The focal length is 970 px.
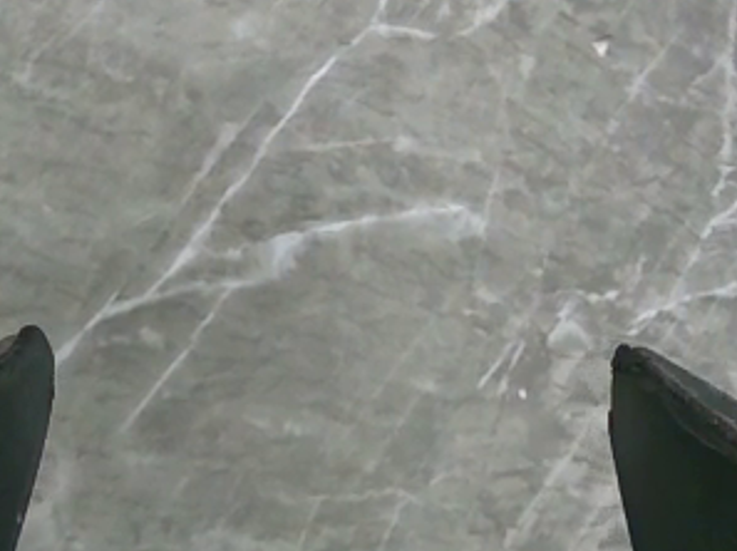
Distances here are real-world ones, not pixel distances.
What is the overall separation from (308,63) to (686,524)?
0.858 ft

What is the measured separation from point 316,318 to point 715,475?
24.4 cm

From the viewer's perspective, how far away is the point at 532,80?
0.41 meters

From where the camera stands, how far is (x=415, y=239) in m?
0.37

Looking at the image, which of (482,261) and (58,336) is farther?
(482,261)

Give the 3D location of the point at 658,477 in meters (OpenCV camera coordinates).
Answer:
(0.037, 0.026, 0.126)

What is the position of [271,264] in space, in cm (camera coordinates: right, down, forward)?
(-3.3, -0.4, 33.5)

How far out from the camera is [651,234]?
0.44 meters

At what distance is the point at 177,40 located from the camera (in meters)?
0.32

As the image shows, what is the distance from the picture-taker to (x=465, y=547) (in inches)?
14.67

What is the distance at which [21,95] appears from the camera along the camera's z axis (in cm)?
29.1

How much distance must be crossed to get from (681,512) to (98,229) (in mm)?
226

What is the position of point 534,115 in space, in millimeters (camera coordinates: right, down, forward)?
(69, -67, 405)

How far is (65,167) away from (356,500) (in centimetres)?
15.2

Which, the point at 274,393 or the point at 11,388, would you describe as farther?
the point at 274,393

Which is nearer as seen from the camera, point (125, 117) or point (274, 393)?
point (125, 117)

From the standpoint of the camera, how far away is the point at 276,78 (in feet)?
1.11

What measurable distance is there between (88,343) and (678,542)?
0.22 metres

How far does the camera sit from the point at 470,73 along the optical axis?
38.7 centimetres

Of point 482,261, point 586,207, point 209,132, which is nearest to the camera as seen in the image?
point 209,132

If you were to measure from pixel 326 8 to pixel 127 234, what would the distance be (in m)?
0.11

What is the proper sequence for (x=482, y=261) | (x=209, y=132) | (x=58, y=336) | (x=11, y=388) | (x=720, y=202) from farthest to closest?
(x=720, y=202), (x=482, y=261), (x=209, y=132), (x=58, y=336), (x=11, y=388)

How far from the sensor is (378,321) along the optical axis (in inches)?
14.06
